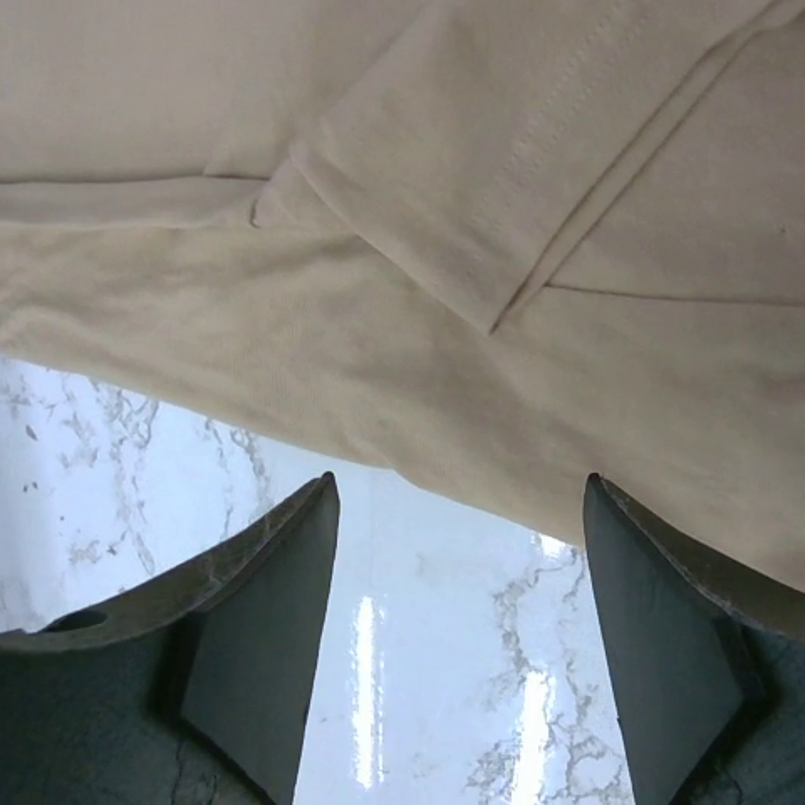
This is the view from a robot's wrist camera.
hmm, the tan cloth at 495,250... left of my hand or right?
Easy: right.
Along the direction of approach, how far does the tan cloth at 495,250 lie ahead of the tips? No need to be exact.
Something like 0.09 metres.
